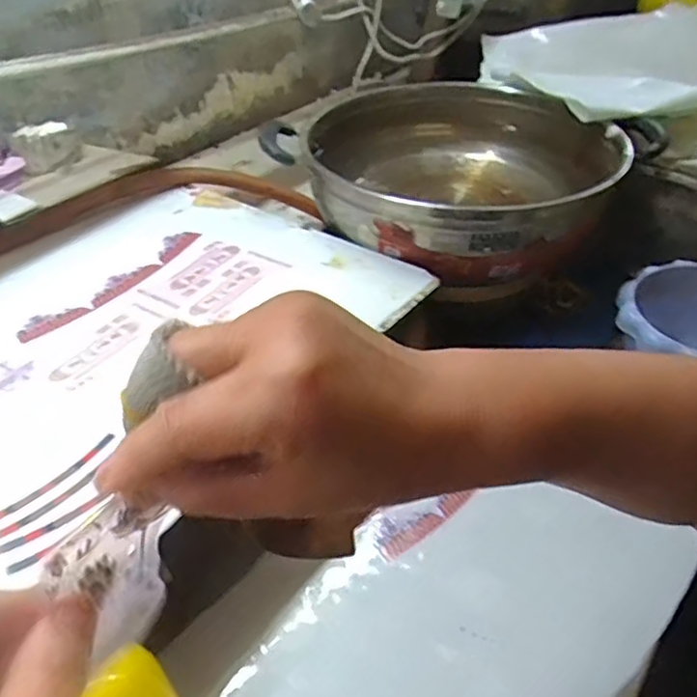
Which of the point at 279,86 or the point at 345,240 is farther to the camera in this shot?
the point at 279,86

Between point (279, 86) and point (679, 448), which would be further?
point (279, 86)

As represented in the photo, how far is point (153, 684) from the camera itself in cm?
31.4

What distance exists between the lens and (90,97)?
0.944 meters

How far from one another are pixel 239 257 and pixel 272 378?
461mm

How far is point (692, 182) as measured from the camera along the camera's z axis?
0.760 meters

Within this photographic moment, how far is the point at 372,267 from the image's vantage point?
1.968ft

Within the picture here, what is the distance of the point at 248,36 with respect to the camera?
3.706 ft

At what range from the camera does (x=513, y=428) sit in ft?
0.839

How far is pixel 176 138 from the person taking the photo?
1.112 metres

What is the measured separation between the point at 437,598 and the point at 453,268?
0.293 m

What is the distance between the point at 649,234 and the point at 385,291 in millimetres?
423

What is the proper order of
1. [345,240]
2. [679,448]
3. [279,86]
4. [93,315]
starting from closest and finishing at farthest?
[679,448], [93,315], [345,240], [279,86]

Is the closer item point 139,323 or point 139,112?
point 139,323

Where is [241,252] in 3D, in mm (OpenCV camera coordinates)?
(-107, -96, 646)

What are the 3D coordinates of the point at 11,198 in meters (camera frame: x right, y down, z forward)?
(-0.376, -0.167, 0.718)

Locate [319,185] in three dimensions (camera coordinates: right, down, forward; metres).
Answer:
(-0.030, -0.165, 0.653)

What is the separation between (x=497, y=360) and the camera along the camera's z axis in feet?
0.904

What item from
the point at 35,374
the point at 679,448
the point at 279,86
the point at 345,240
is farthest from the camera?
the point at 279,86

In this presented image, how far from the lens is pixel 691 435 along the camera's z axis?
0.296m

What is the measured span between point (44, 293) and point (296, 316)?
470 millimetres

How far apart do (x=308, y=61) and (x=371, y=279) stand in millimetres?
962

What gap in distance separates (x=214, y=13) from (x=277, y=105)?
0.813 ft
